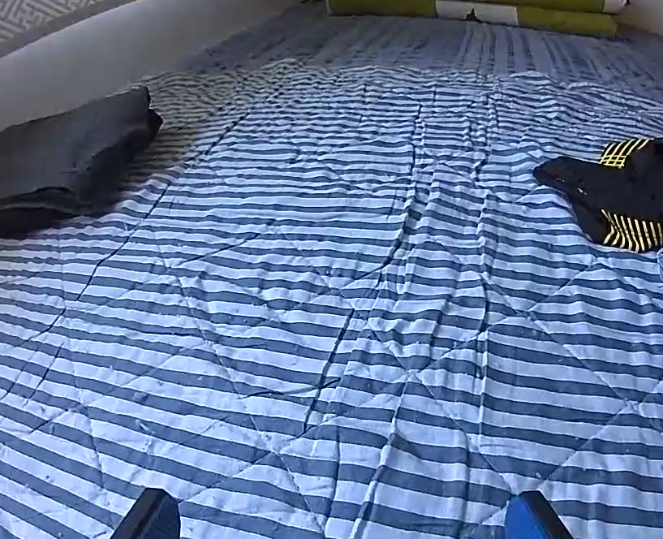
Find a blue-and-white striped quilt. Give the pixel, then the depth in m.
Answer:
(338,303), 0.367 m

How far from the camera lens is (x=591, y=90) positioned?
0.731 metres

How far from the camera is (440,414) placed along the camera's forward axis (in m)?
0.278

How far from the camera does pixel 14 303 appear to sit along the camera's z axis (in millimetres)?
424

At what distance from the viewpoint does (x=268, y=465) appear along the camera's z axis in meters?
0.263

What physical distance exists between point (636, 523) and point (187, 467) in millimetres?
259

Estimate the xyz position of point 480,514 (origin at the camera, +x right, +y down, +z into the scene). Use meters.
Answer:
(0.077, 0.123, 0.225)

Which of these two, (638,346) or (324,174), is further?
(324,174)

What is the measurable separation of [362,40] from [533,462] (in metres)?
1.114

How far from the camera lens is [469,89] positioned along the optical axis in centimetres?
72.1

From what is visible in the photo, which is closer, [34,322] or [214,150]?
[34,322]

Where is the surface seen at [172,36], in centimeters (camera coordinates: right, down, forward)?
(-38.9, -59.6, 111.1)

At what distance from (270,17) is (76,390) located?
161.7cm

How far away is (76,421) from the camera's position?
0.987 ft

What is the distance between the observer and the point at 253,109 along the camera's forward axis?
73.1 cm

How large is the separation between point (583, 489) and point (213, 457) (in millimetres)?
214

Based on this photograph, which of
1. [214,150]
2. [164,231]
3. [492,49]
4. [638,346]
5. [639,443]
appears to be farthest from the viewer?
[492,49]

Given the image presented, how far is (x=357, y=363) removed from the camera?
317 mm
